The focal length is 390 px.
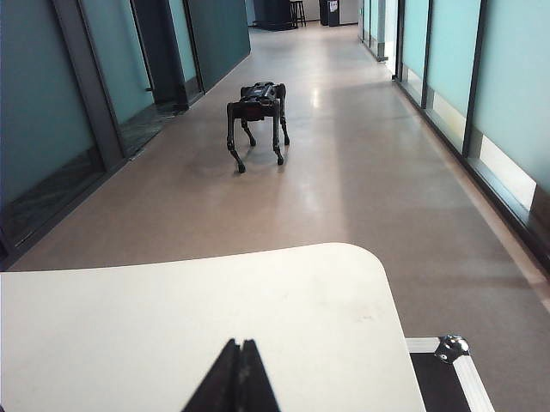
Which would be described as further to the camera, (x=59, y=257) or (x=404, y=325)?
(x=59, y=257)

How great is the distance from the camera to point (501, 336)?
120.4 centimetres

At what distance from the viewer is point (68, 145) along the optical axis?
89.36 inches

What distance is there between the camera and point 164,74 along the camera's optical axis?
3.74 m

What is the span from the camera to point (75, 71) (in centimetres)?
231.4

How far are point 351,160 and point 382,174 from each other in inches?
10.98

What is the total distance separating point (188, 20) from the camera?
420.5 cm

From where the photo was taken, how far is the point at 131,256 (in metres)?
1.78

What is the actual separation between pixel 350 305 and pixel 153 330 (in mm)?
169

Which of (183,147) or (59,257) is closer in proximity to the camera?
(59,257)

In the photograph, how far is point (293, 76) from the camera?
480.5 centimetres

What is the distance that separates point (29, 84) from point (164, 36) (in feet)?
6.65

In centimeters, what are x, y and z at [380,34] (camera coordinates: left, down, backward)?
(-128.3, -217.7, -502.2)

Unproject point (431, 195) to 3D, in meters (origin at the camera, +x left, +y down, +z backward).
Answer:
(-0.785, -0.049, -2.026)

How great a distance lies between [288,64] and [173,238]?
4055 millimetres

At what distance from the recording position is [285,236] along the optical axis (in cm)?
179.7

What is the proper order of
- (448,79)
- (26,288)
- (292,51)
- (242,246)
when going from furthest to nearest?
(292,51)
(448,79)
(242,246)
(26,288)

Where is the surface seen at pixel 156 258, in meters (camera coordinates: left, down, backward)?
(0.547, 0.241, -1.739)

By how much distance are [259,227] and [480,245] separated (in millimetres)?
968

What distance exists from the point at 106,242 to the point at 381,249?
4.257 ft

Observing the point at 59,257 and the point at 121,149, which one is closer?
the point at 59,257

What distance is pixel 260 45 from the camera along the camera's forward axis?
666.3 cm

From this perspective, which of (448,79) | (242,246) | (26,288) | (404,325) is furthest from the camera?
(448,79)
